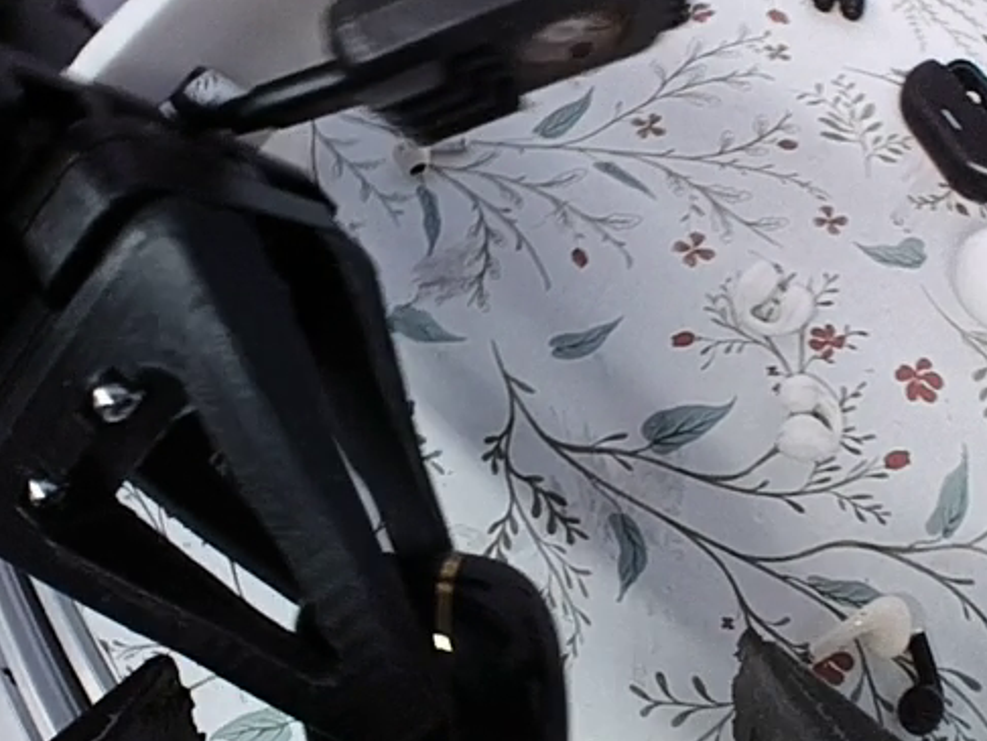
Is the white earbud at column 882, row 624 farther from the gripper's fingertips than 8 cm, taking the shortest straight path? yes
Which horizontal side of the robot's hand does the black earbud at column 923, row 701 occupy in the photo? right
